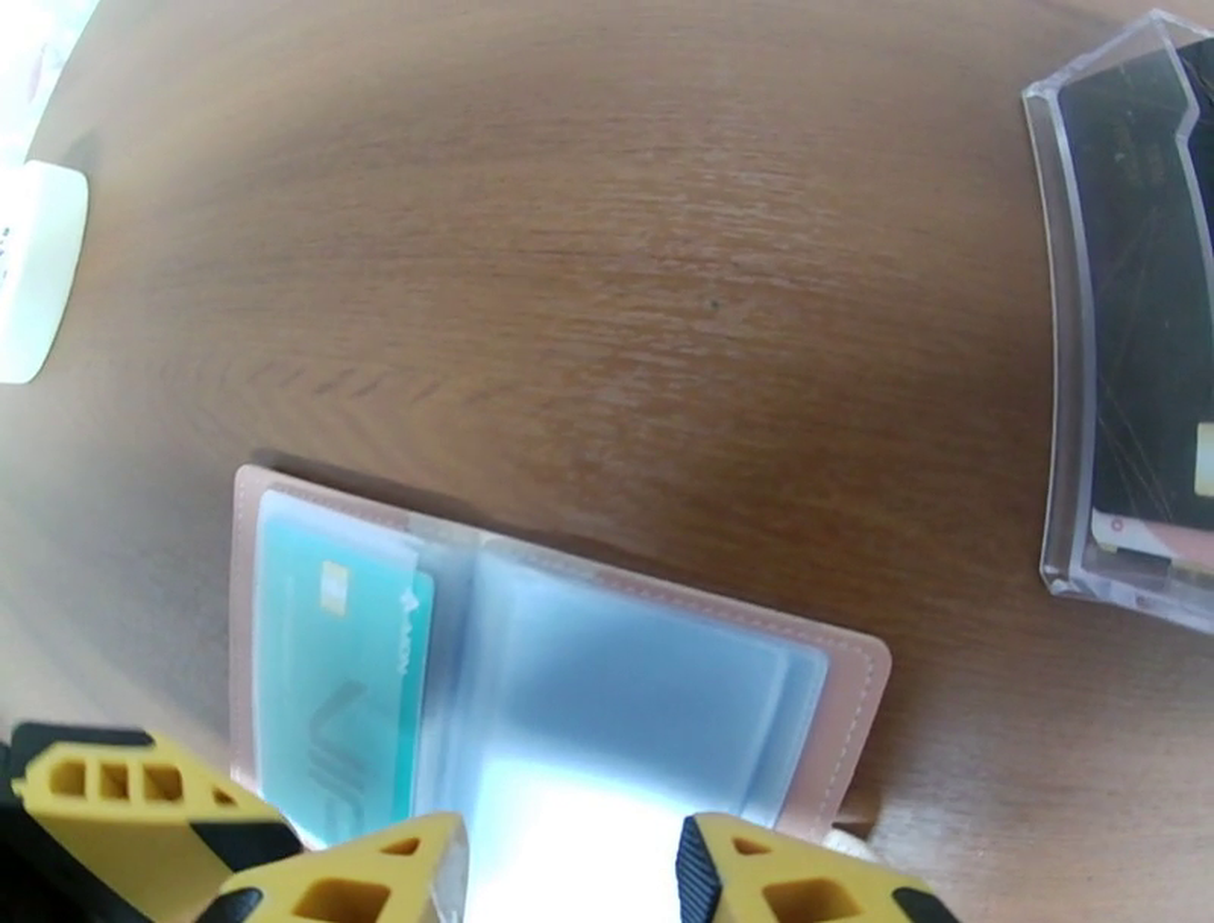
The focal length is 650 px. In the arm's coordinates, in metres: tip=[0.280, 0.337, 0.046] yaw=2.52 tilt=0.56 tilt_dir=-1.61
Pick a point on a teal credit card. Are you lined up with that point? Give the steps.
Teal credit card: at (343, 600)
Where the gripper would land: (662, 747)
Gap right in the image ≈ -0.076 m
Gap up in the image ≈ 0.025 m
Image right, in the arm's axes = (cos(yaw), sin(yaw)) = (cos(2.52), sin(2.52)) = (-0.813, 0.582)
Image up, in the arm's axes = (-sin(yaw), cos(yaw)) = (-0.582, -0.813)
Move = gap right * image right + gap up * image up = -0.076 * (-0.813, 0.582) + 0.025 * (-0.582, -0.813) = (0.047, -0.065) m
New position = tip + move = (0.280, 0.337) + (0.047, -0.065) = (0.327, 0.272) m
Distance to move = sqrt(0.047^2 + (-0.065)^2) = 0.080 m
Lined up (within 0.02 m)? 0.080 >= 0.02, so no
